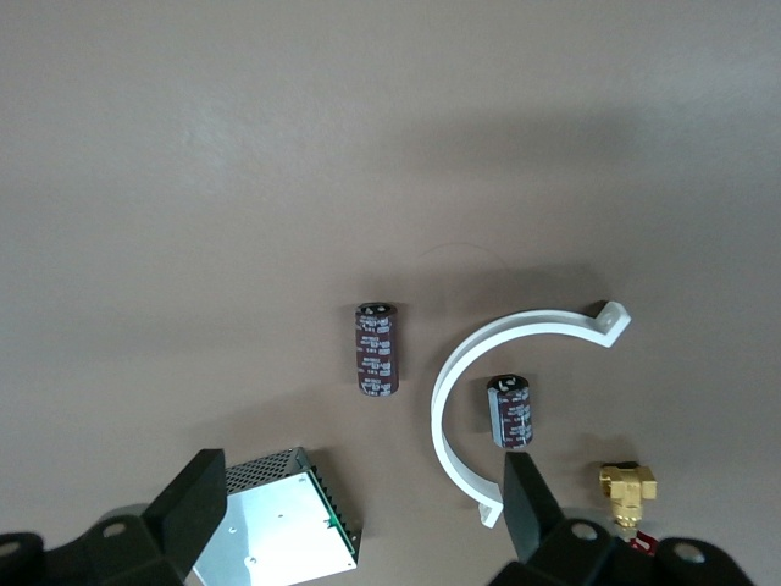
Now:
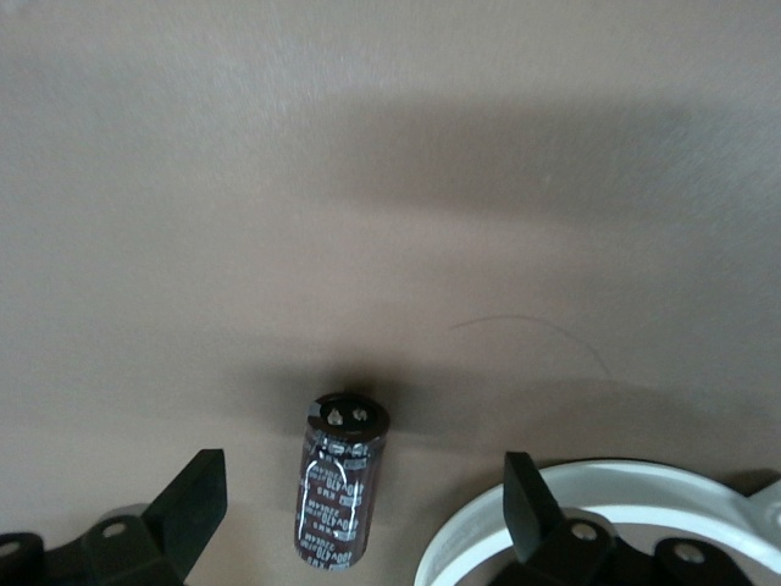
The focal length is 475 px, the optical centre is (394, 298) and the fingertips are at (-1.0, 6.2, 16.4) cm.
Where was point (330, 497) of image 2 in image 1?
[373, 352]
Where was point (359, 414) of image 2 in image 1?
[381, 309]
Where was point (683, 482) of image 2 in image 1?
[557, 314]
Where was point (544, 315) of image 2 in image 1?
[469, 240]
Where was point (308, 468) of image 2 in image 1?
[360, 340]
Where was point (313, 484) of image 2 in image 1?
[363, 347]
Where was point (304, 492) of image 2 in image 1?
[360, 354]
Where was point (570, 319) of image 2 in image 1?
[483, 240]
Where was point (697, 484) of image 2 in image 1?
[564, 314]
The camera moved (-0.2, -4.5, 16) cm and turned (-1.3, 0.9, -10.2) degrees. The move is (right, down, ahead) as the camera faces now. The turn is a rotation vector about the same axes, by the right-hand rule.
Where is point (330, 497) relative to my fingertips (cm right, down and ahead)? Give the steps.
Match in image 1: (373, 352)
Lens distortion: small
Without the rotation = (373, 352) rotated by (1.3, -0.9, 10.2) degrees = (357, 336)
Disparity in y = 336 - 497 = -161 px
Pixels from centre = 336 - 298 = 38 px
Depth = (focal length * move down - pixels from centre * move ahead) / disparity = (475 * (-4.5) - 38 * 16) / (-161) = (-2137.5 - 608) / (-161) = -2745.5 / (-161) = 17.1 cm
Right of the camera = (x - centre x) * depth / focal length = (330 - 394) * 17.1 / 475 = -2.3 cm
Down from the camera = (y - centre y) * depth / focal length = (497 - 298) * 17.1 / 475 = 7.2 cm
From the fingertips = (right, down, depth) - fingertips = (-2.3, 7.2, 17.1) - (-1.0, 6.2, 16.4) = (-1.3, 1.0, 0.7) cm
Is that point where the fingertips would close? maybe
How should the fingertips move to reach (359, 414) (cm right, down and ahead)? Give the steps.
Match in image 1: (381, 309)
Lens distortion: small
Without the rotation = (381, 309) rotated by (1.3, -0.9, 10.2) degrees = (373, 295)
Disparity in y = 295 - 414 = -119 px
Pixels from centre = 295 - 298 = -3 px
Depth = (focal length * move down - pixels from centre * move ahead) / disparity = (475 * (-4.5) - (-3) * 16) / (-119) = (-2137.5 - (-48)) / (-119) = -2089.5 / (-119) = 17.6 cm
Right of the camera = (x - centre x) * depth / focal length = (359 - 394) * 17.6 / 475 = -1.3 cm
Down from the camera = (y - centre y) * depth / focal length = (414 - 298) * 17.6 / 475 = 4.3 cm
From the fingertips = (right, down, depth) - fingertips = (-1.3, 4.3, 17.6) - (-1.0, 6.2, 16.4) = (-0.3, -1.9, 1.2) cm
Is that point where the fingertips would close? maybe
